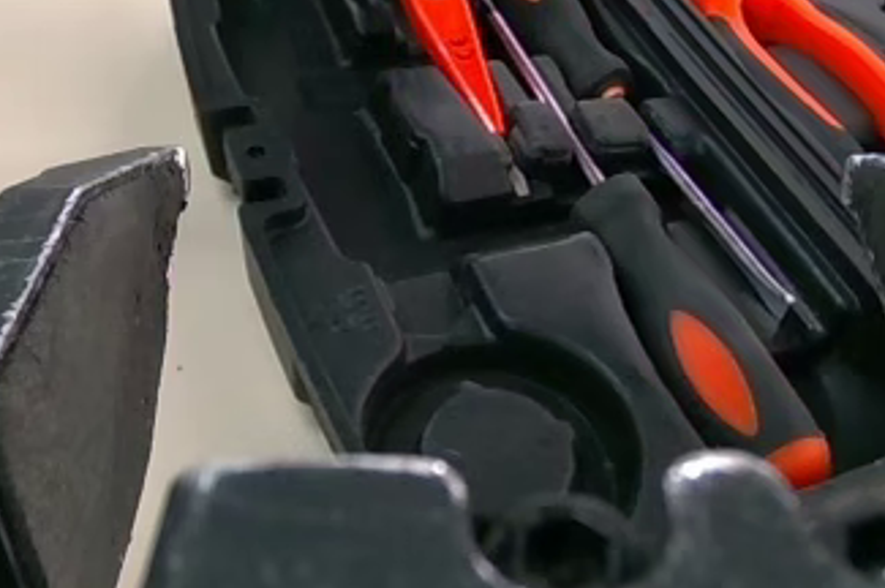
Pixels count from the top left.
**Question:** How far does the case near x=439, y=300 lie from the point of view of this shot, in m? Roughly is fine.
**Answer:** Roughly 0.25 m.

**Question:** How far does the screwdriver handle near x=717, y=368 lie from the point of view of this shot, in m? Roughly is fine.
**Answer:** Roughly 0.24 m.

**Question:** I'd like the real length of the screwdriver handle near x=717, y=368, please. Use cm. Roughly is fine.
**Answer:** close to 9 cm

